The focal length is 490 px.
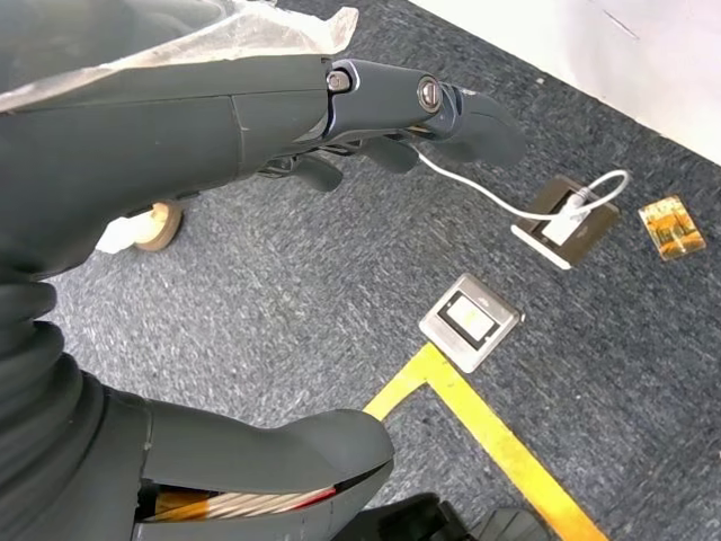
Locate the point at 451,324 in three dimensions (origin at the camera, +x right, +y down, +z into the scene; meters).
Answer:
(0.143, 0.084, 0.761)

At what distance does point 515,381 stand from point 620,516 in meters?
0.202

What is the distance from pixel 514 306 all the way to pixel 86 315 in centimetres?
101.8

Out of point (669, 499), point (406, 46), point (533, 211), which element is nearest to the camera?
point (669, 499)

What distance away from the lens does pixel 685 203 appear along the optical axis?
674mm

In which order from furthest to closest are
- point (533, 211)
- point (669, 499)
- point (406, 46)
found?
point (406, 46) > point (533, 211) > point (669, 499)

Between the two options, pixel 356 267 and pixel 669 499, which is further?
pixel 356 267

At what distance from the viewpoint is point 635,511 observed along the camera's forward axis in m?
0.566

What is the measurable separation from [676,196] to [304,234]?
64.1cm

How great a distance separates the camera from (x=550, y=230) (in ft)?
2.452

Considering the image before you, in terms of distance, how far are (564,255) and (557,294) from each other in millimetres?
64

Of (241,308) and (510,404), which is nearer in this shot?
(510,404)

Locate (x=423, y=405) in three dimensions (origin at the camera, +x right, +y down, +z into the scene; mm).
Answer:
(95, 203, 732)

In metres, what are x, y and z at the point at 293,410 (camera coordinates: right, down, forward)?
(-0.113, 0.238, 0.833)

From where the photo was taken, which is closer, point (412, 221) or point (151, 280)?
point (412, 221)

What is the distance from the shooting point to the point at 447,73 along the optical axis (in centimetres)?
96.9

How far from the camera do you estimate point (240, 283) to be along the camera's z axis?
100.3 centimetres

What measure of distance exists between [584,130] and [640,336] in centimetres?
35.7

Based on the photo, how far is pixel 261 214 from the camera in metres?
1.056

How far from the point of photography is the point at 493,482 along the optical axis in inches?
25.50

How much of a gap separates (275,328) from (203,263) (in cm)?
27.7

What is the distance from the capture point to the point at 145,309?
110.9 cm

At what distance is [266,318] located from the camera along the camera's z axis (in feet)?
3.070
